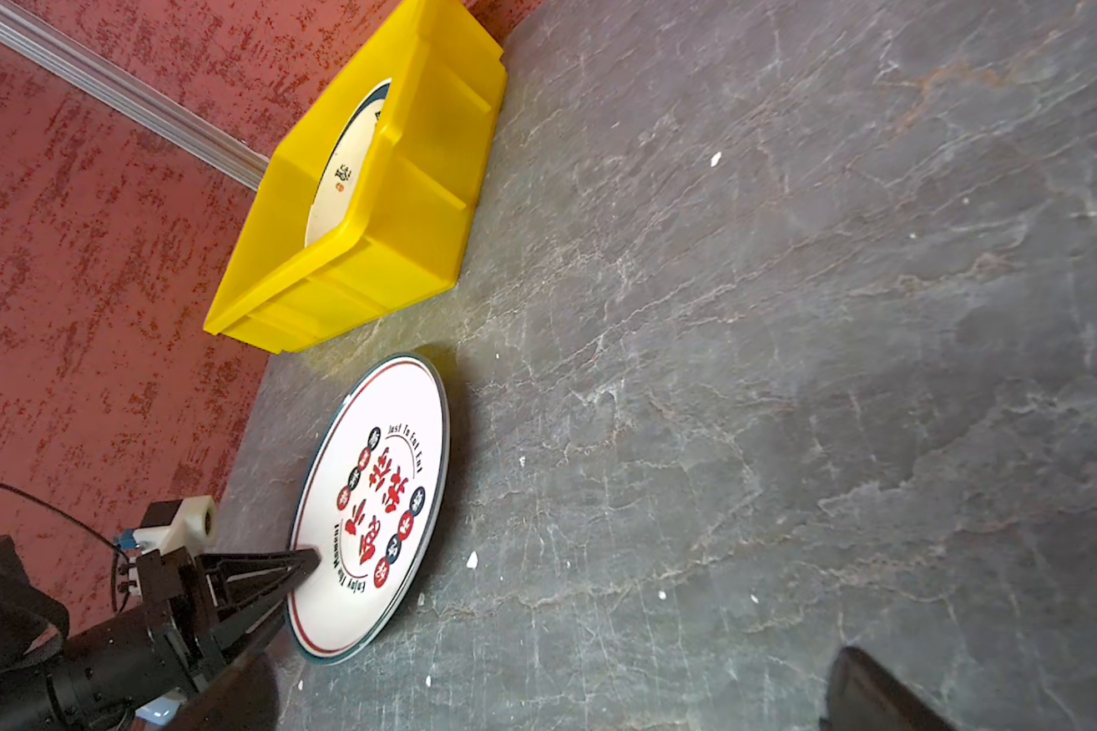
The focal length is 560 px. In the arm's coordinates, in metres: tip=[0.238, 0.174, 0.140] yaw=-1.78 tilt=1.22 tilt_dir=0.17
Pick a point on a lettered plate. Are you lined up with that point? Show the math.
Lettered plate: pixel (376, 479)
Where the gripper would land if lowered straight down: (842, 722)
Error right in the picture ~ -0.285 m
Error up in the picture ~ 0.157 m
Picture right, in the arm's axes = (cos(yaw), sin(yaw)) = (cos(-1.78), sin(-1.78)) = (-0.208, -0.978)
Picture up, in the arm's axes = (-sin(yaw), cos(yaw)) = (0.978, -0.208)
Move = error right * picture right + error up * picture up = -0.285 * (-0.208, -0.978) + 0.157 * (0.978, -0.208) = (0.213, 0.246) m
Goal = tip + move = (0.238, 0.174) + (0.213, 0.246) = (0.451, 0.420) m
Length of the move = sqrt(0.213**2 + 0.246**2) = 0.325 m
Lined up (within 0.02 m)? 0.325 >= 0.02, so no
